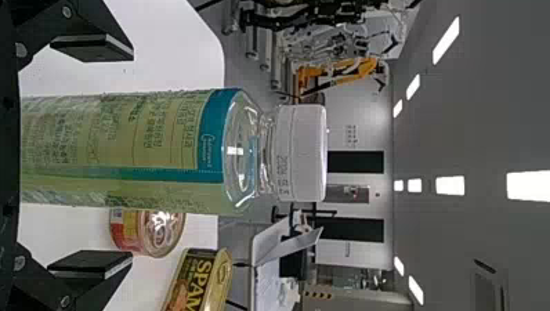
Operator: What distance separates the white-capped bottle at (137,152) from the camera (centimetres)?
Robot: ~11.2 centimetres.
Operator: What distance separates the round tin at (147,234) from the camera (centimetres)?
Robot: ~24.6 centimetres.
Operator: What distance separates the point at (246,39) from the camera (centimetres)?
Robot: ~304.5 centimetres.
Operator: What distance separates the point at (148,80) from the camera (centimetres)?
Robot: ~29.8 centimetres.
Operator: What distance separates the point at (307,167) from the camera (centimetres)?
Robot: ~11.5 centimetres.
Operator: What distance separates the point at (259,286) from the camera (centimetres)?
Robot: ~109.1 centimetres.
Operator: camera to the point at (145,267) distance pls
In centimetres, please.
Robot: ~29.4 centimetres.
